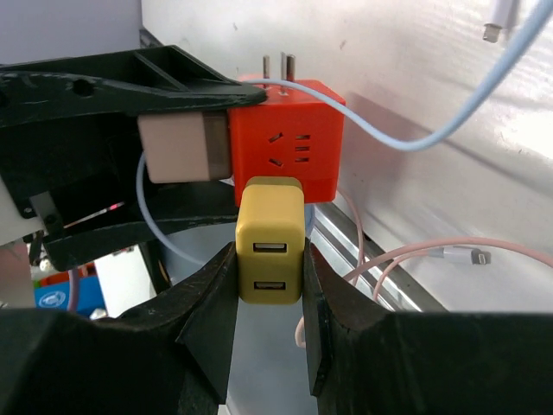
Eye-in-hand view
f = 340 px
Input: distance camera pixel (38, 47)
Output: 0.582 metres
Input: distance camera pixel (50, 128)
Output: 0.169 metres
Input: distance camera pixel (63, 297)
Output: 2.553 metres
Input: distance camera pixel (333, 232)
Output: 0.276 metres
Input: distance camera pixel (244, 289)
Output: 0.091 metres
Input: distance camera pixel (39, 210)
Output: 0.181 metres
